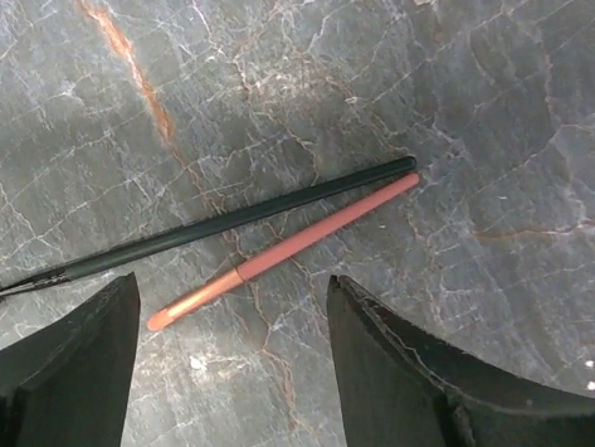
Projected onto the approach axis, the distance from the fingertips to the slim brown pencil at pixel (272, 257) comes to 27 millimeters.
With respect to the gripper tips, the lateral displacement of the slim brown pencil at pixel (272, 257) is 13 millimeters right.
